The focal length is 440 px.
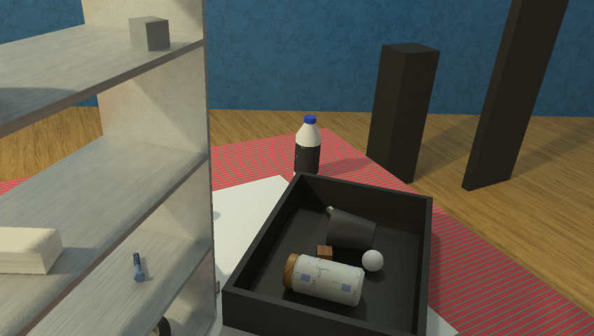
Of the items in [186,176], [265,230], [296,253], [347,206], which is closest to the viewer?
[186,176]

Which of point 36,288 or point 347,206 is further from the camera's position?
point 347,206

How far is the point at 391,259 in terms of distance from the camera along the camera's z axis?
2.825ft

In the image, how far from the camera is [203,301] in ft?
2.276

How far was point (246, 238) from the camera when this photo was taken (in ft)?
2.944

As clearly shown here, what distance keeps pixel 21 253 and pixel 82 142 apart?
2.540 meters

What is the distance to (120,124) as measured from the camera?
1.911 ft

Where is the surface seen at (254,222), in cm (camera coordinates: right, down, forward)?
(-9.1, 11.8, 94.6)

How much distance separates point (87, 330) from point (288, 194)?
0.490 meters

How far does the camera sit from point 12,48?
1.364 ft

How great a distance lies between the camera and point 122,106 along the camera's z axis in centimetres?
56.9

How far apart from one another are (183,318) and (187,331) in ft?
0.088

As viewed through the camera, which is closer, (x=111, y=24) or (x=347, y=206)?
(x=111, y=24)

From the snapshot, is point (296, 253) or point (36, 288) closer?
point (36, 288)

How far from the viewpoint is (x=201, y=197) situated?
23.65 inches

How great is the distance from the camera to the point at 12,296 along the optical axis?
338 millimetres

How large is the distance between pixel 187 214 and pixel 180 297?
166 mm

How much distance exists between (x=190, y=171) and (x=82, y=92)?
20.9 cm

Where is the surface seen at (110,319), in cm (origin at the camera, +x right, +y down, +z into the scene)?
(-21.3, 17.3, 50.5)

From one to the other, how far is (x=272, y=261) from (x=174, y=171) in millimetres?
372

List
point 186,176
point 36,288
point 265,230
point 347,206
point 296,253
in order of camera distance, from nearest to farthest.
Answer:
point 36,288, point 186,176, point 265,230, point 296,253, point 347,206

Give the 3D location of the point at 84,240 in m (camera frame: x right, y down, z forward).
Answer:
(-0.193, 0.066, 0.401)

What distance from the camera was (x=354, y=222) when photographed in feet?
2.772
